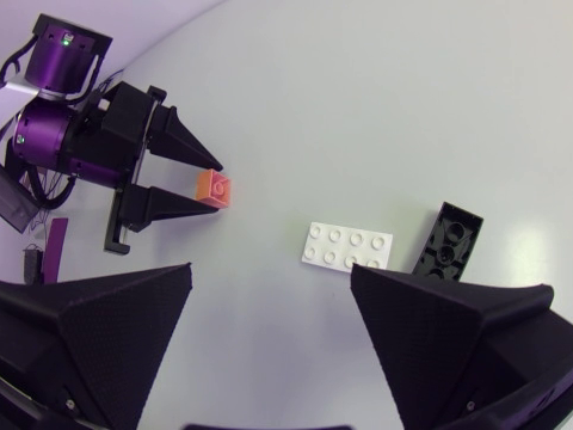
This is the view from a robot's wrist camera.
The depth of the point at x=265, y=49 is 0.337 m.
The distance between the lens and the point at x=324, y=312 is 0.200 m.
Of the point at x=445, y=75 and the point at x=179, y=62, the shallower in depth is the point at x=445, y=75.
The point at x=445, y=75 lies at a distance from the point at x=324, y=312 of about 0.237 m.
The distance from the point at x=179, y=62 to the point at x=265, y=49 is 0.254 m.
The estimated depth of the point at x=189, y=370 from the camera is 0.243 m.
